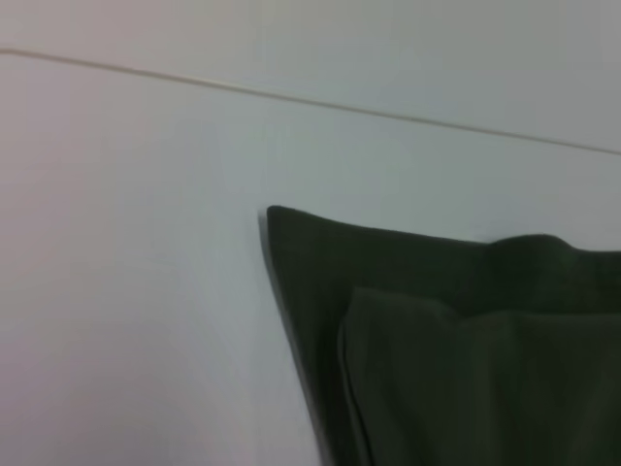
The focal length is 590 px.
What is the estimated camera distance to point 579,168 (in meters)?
0.335

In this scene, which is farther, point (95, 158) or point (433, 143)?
point (433, 143)

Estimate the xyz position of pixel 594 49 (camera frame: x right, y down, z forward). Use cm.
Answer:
(20.4, -13.1, 41.9)

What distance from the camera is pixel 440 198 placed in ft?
0.943

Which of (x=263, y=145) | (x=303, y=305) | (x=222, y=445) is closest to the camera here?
(x=222, y=445)

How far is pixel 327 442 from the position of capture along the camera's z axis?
20.4 centimetres

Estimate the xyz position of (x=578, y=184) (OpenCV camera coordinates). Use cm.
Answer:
(15.0, -2.8, 32.6)

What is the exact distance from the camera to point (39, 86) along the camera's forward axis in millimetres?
252

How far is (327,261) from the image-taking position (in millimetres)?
242

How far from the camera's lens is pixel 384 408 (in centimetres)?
21.2

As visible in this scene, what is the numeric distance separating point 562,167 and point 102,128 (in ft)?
0.793

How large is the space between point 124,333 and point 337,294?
0.082 meters

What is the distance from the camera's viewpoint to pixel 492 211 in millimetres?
293

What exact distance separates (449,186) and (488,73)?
0.108 metres

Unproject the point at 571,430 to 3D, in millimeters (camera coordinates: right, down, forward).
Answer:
(104, 76, 233)

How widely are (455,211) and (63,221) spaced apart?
17.5cm

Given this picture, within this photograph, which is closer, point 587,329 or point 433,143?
point 587,329

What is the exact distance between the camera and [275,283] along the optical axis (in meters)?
0.233

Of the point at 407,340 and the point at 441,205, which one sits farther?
the point at 441,205

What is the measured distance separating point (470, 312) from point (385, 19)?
0.643ft

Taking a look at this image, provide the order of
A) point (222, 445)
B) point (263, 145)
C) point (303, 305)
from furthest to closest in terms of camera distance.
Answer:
point (263, 145)
point (303, 305)
point (222, 445)

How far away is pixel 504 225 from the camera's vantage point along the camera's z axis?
0.290 meters

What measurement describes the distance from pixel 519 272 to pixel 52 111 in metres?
0.216
